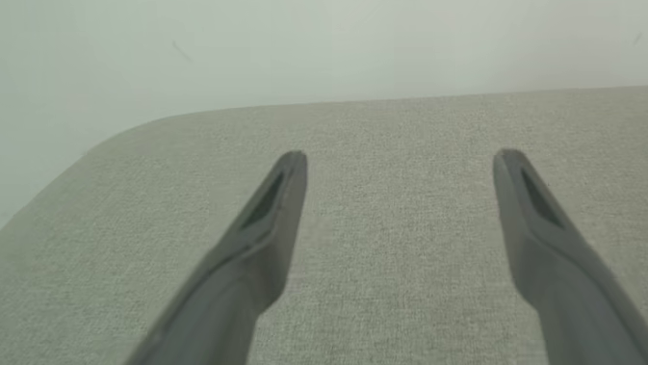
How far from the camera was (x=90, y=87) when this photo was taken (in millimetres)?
697

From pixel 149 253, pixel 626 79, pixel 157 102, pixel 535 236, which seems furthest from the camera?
pixel 157 102

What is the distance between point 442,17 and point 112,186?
411 mm

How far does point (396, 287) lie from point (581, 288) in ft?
0.593

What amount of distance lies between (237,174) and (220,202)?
3.6cm

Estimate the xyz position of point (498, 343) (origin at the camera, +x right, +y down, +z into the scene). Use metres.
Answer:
(0.080, 0.074, 0.210)

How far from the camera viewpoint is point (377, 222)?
28.9cm

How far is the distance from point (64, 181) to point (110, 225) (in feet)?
0.414

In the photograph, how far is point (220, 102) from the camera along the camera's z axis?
677mm

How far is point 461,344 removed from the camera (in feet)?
0.702

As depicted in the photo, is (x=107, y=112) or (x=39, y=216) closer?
(x=39, y=216)

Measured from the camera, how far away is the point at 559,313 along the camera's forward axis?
7.3cm

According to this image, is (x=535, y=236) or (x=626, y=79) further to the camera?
(x=626, y=79)

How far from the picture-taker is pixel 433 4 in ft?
1.817

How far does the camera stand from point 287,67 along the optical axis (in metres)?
0.633

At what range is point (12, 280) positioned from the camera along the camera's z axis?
328 millimetres

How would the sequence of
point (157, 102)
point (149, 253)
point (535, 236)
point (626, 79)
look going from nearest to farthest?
point (535, 236) → point (149, 253) → point (626, 79) → point (157, 102)

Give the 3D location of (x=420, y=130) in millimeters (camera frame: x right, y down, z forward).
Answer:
(80, -44, 383)

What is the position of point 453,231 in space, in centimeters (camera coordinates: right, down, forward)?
(7.6, 2.9, 27.0)

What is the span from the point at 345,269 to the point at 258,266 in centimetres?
18.6

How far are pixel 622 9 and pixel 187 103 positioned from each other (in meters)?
0.591

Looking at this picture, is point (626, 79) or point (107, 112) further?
point (107, 112)

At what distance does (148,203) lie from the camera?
368mm
